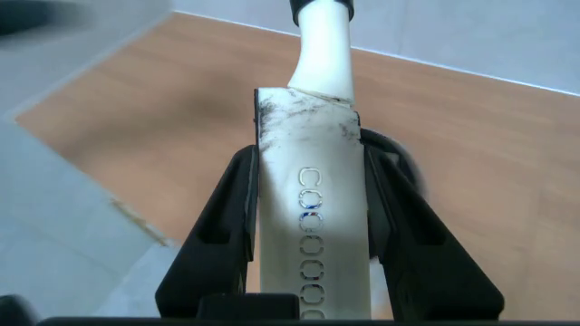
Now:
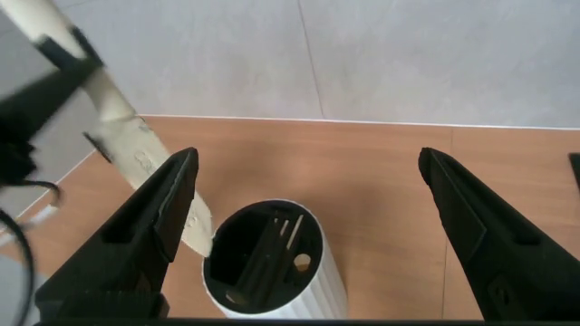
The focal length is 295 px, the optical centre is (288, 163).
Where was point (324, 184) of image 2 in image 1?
[386, 130]
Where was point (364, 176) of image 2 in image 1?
[436, 130]
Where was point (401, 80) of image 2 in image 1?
[522, 18]
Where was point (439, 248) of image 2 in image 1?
[521, 232]
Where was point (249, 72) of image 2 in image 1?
out of view
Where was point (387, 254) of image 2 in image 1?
[453, 224]
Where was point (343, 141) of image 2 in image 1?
[414, 86]
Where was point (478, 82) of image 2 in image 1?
out of view
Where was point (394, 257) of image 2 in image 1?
[462, 230]
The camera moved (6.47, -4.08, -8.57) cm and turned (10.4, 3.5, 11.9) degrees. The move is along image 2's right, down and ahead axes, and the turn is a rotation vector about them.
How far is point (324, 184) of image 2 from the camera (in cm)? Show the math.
In image 1: (386, 130)
Lens distortion: small
With the camera's turn undone = (386, 130) rotated by (-10.4, -3.5, -11.9) degrees = (362, 166)
Shift in x = 362 - 324 = 38 px
Pixels from centre = 362 - 288 = 74 px
Depth = (focal length · move right - pixels from centre · move ahead) / shift = (295 · 6.47 - 74 · (-8.57)) / 38 = (1908.65 - (-634.18)) / 38 = 2542.83 / 38 = 66.9 cm
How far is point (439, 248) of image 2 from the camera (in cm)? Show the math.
In image 1: (521, 232)
Lens distortion: small
With the camera's turn undone = (521, 232) rotated by (-10.4, -3.5, -11.9) degrees = (517, 237)
Shift in x = 517 - 439 = 78 px
Pixels from centre = 517 - 288 = 229 px
Depth = (focal length · move right - pixels from centre · move ahead) / shift = (295 · 6.47 - 229 · (-8.57)) / 78 = (1908.65 - (-1962.53)) / 78 = 3871.18 / 78 = 49.6 cm
